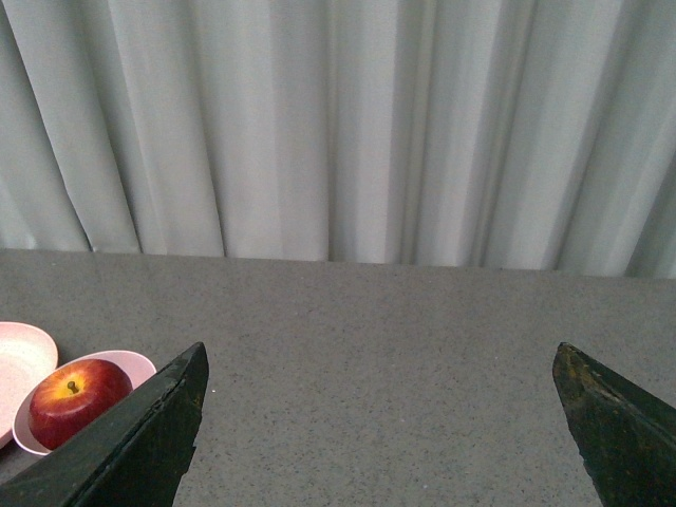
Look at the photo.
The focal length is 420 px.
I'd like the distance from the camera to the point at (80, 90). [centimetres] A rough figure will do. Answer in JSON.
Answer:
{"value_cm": 56}
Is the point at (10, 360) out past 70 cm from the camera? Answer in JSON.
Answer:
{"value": false}
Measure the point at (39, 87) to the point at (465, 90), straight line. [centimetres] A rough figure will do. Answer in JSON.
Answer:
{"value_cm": 56}
